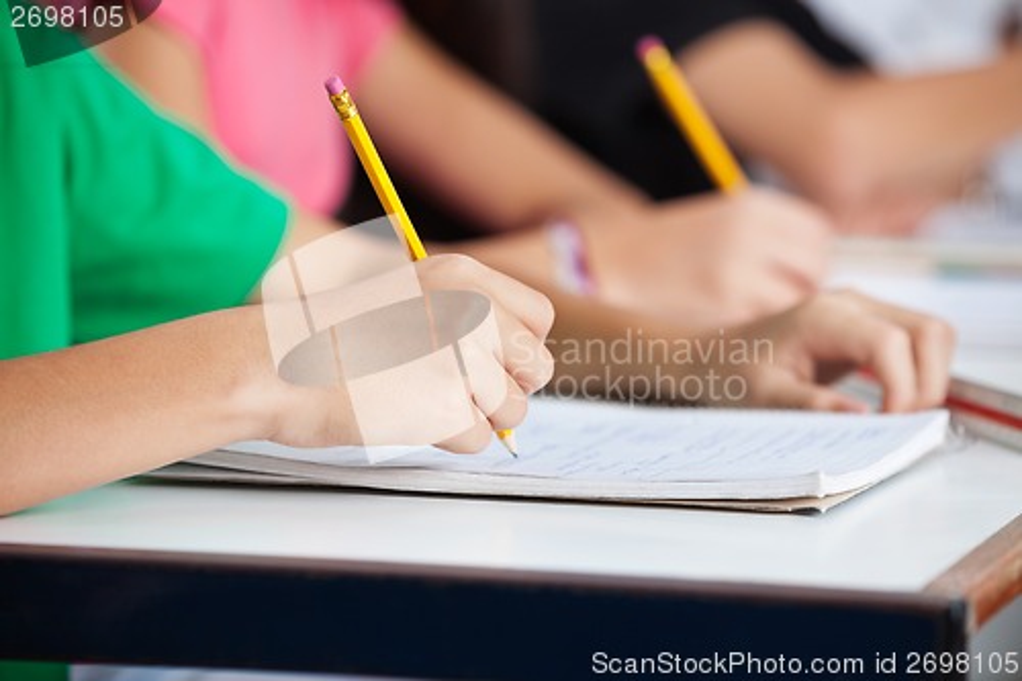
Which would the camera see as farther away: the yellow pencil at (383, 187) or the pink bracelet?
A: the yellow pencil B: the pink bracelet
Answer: B
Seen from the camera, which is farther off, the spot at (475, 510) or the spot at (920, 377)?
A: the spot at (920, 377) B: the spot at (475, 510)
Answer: A
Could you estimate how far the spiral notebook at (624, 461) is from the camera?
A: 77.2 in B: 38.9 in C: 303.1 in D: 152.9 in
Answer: B
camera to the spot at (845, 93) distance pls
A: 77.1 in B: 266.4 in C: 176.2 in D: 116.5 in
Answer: A
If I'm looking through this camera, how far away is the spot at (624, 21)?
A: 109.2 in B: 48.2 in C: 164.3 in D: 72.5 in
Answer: D
